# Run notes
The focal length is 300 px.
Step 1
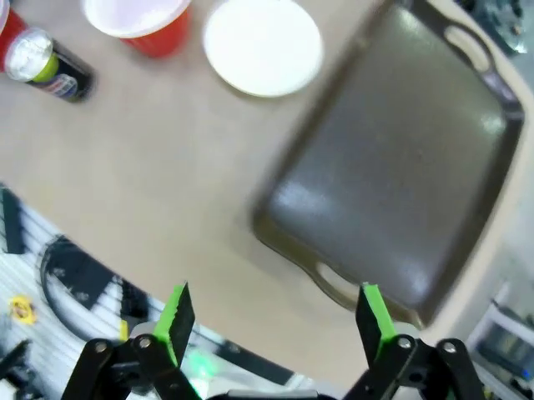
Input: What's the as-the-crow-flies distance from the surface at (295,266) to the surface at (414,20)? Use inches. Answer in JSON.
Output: {"value_in": 14.5}
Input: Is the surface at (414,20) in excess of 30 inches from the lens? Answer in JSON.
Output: {"value": false}
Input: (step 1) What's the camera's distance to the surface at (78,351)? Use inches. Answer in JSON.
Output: {"value_in": 19.1}
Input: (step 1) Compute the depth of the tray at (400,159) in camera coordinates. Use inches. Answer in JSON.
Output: {"value_in": 13.6}
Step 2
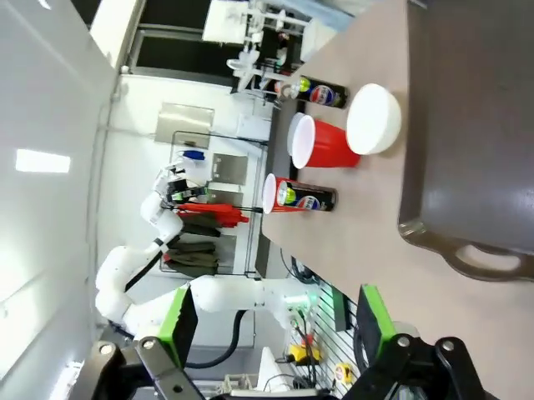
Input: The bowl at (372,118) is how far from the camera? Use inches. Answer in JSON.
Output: {"value_in": 17.5}
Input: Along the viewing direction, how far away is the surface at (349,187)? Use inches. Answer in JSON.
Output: {"value_in": 22.7}
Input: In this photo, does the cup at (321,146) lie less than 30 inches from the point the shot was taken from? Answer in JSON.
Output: {"value": true}
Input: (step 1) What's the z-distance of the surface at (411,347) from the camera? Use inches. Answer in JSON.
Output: {"value_in": 3.3}
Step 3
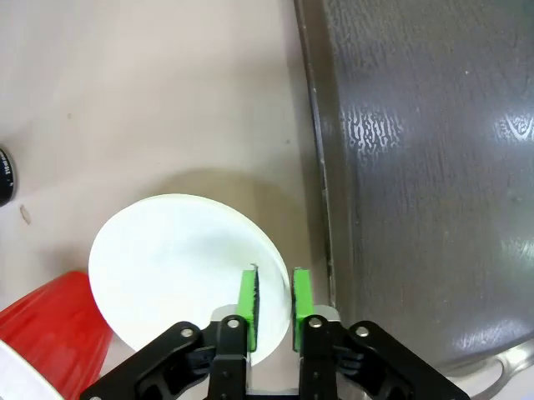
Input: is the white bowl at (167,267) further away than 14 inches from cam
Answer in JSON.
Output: {"value": false}
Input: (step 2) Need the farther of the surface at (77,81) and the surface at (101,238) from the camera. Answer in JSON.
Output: {"value": "surface at (101,238)"}
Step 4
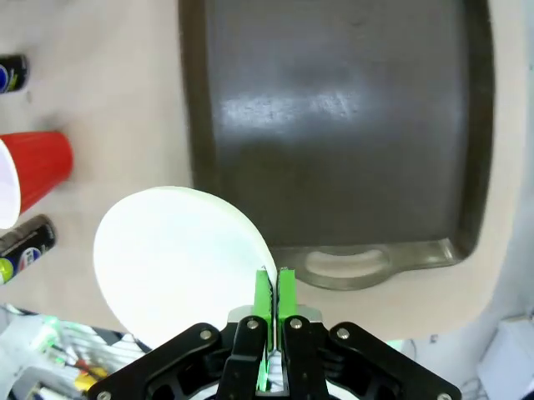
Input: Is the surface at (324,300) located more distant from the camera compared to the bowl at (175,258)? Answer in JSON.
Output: {"value": true}
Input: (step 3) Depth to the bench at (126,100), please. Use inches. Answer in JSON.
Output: {"value_in": 6.5}
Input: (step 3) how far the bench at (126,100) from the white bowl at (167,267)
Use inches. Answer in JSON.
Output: {"value_in": 4.1}
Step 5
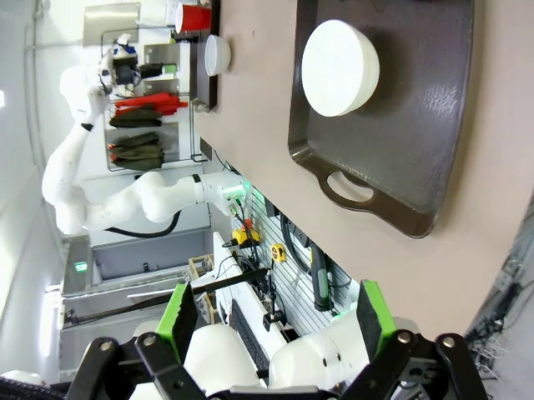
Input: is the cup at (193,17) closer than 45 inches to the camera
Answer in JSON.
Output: {"value": true}
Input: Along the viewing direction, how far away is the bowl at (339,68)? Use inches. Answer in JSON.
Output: {"value_in": 11.8}
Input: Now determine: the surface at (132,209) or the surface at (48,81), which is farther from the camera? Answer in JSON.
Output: {"value": "surface at (48,81)"}
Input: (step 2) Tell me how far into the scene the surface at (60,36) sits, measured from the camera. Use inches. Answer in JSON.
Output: {"value_in": 72.6}
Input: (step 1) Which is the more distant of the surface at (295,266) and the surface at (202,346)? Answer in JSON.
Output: {"value": "surface at (202,346)"}
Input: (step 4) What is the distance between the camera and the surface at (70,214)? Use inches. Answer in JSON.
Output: {"value_in": 13.1}
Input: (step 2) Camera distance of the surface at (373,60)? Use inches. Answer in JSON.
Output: {"value_in": 20.0}
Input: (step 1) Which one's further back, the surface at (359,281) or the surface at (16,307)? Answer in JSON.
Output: {"value": "surface at (16,307)"}
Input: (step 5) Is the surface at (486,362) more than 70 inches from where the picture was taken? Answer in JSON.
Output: {"value": false}
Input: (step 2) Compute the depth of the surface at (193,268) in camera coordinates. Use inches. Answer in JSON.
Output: {"value_in": 156.3}
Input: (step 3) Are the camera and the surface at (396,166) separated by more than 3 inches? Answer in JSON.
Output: {"value": true}
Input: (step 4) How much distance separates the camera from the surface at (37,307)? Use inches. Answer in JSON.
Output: {"value_in": 16.3}
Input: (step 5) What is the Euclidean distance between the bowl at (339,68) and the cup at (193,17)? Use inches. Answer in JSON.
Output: {"value_in": 26.5}
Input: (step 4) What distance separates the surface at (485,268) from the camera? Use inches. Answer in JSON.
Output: {"value_in": 12.0}
